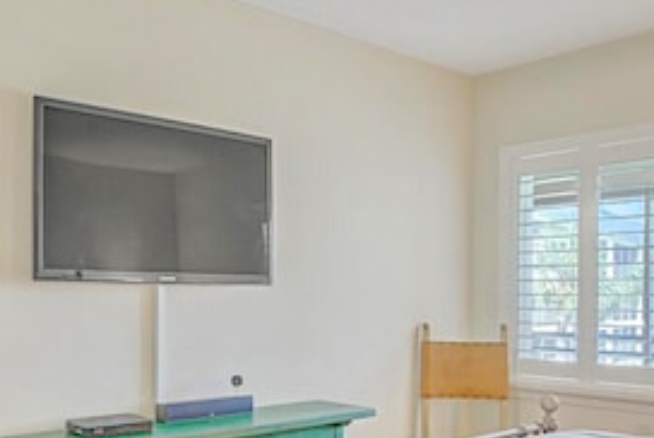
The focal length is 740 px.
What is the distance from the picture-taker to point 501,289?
4.13m

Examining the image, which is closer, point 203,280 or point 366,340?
point 203,280

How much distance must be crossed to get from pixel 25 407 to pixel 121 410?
14.9 inches

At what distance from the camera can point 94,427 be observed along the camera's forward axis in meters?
2.38

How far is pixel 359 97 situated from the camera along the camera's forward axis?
12.3 feet

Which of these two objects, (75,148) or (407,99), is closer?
(75,148)

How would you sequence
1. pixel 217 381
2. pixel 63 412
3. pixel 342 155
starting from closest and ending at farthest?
pixel 63 412 < pixel 217 381 < pixel 342 155

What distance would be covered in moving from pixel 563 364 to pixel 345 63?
1864mm

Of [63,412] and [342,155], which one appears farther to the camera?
[342,155]

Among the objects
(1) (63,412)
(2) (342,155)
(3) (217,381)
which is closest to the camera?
(1) (63,412)

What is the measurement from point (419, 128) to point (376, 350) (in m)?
1.20

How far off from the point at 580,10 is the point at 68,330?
2542 millimetres

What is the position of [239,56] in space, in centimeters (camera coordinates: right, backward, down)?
(-39, -326, -68)

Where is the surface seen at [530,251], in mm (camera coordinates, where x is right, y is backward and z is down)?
(1070, -4036, 188)

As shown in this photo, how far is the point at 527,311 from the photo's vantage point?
4.01 m

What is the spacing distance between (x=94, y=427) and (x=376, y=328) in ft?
5.59

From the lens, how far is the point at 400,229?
12.8 feet

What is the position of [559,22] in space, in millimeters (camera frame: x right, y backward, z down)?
(1037, -3567, -867)

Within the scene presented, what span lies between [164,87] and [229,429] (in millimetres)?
1370

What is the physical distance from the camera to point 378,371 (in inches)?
147

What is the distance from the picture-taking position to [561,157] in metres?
3.95

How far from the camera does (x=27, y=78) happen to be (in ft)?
8.58

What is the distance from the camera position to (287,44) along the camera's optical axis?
345 centimetres
